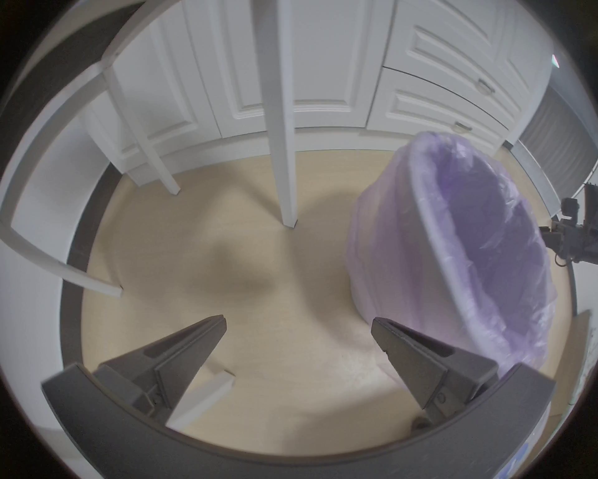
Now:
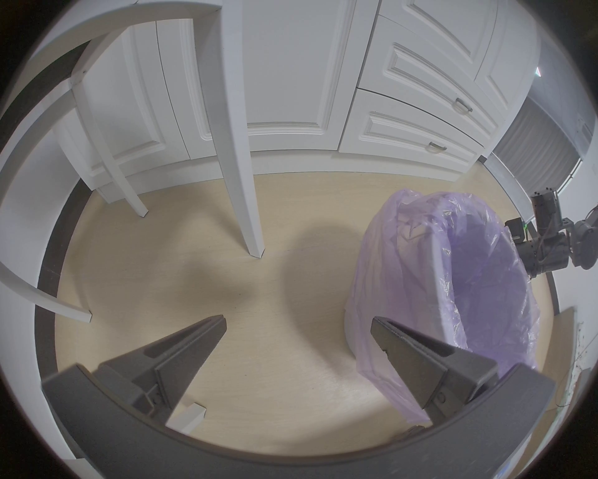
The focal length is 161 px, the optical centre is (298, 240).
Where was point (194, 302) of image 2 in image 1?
[227, 270]
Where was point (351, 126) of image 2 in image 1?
[378, 104]
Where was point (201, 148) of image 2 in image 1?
[233, 127]
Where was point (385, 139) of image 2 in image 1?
[412, 117]
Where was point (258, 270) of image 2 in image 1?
[290, 239]
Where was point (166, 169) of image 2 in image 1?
[197, 149]
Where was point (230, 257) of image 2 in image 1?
[263, 227]
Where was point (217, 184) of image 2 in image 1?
[247, 162]
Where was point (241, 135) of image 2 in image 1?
[286, 99]
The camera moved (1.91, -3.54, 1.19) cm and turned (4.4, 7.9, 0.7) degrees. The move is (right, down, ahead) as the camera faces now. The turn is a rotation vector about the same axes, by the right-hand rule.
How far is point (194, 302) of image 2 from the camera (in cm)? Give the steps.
Same point in image 1: (227, 270)
Lens distortion: too large to triangulate
Depth by eye: about 26.6 cm
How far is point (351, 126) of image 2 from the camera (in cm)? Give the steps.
Same point in image 1: (378, 104)
Lens distortion: too large to triangulate
Depth by eye: about 35.8 cm
